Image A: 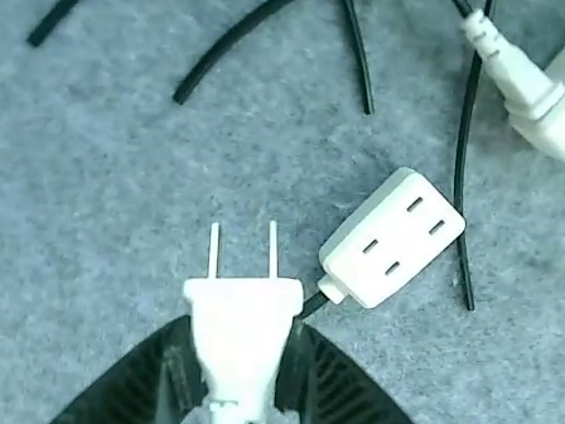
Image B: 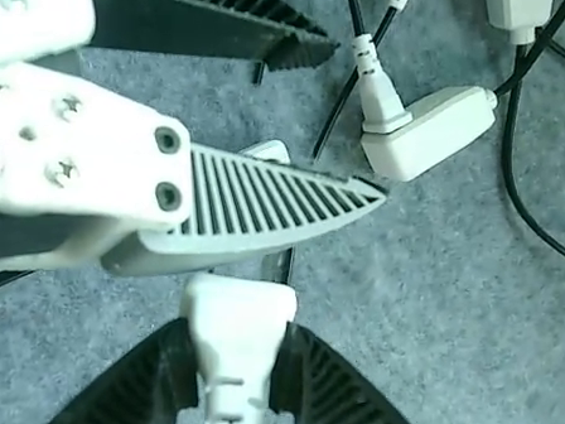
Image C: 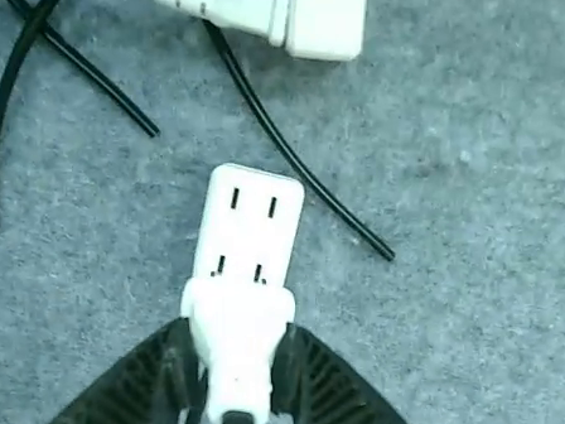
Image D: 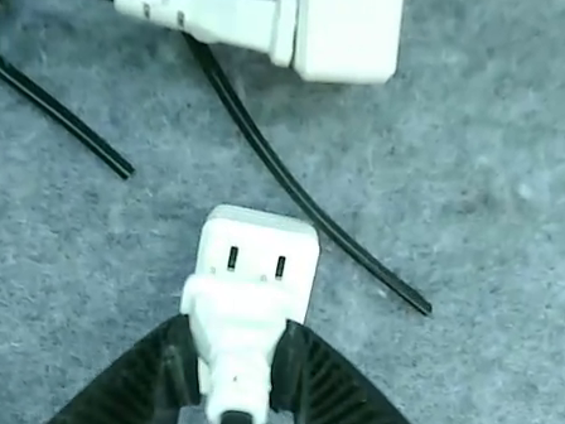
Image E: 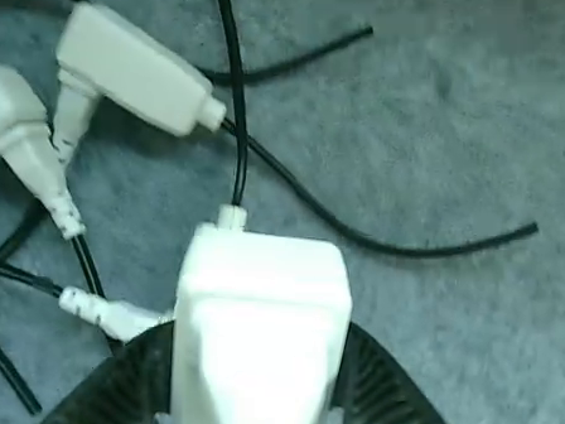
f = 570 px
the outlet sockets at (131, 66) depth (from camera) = 188 millimetres.
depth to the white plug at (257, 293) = 117 millimetres.
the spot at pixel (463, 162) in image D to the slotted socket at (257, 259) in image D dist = 57 millimetres.
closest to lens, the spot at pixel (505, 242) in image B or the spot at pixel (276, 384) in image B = The spot at pixel (276, 384) in image B.
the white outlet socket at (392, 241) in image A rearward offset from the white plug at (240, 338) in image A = 78 millimetres.
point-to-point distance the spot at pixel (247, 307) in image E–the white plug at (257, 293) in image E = 4 millimetres.
